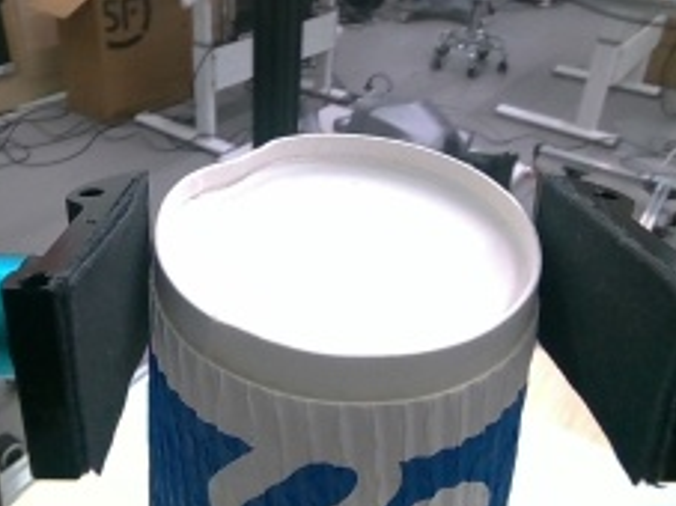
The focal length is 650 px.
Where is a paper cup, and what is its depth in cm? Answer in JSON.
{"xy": [349, 257], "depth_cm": 9.5}
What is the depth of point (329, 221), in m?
0.10
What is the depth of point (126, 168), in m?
2.26
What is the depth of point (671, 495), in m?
0.50
